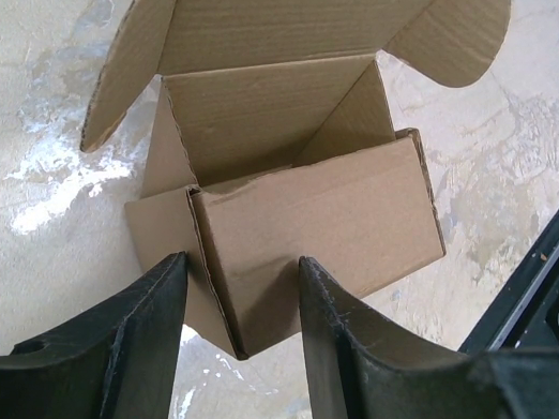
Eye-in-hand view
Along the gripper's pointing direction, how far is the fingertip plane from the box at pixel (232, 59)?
2.1 in

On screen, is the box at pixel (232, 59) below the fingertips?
no

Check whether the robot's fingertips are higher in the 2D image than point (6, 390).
yes

